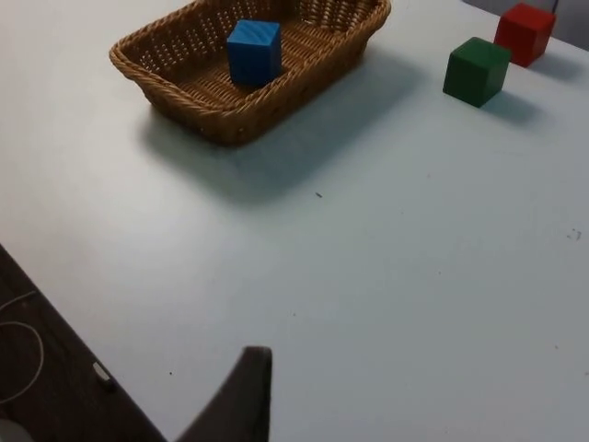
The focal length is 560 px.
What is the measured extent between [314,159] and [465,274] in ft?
0.648

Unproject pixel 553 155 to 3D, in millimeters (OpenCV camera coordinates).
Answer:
(268, -85, 584)

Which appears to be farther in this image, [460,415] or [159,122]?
[159,122]

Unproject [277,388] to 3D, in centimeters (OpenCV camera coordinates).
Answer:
(-1.2, 11.2, 41.6)

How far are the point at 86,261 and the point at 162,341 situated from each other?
4.47 inches

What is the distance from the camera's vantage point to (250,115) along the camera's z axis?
551mm

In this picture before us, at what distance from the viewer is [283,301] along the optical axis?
1.533 feet

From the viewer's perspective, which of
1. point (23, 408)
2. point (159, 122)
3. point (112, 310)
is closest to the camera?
point (112, 310)

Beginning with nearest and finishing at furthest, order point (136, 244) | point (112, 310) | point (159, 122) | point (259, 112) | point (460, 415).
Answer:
point (460, 415) < point (112, 310) < point (136, 244) < point (259, 112) < point (159, 122)

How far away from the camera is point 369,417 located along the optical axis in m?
0.400

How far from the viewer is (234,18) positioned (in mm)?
712

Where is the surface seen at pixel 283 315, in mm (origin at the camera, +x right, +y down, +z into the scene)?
(-8, 64, 458)

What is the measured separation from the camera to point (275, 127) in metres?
0.622

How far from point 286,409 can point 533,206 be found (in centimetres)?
30.7

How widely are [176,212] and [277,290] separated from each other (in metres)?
0.136

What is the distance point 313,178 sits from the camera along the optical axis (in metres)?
0.566

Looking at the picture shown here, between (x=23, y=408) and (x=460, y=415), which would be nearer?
(x=460, y=415)

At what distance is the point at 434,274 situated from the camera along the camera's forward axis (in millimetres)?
483

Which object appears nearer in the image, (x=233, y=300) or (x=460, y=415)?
(x=460, y=415)

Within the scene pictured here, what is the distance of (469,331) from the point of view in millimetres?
446

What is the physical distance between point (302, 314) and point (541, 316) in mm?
192

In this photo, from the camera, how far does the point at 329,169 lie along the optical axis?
1.883ft

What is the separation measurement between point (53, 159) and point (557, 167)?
0.517m
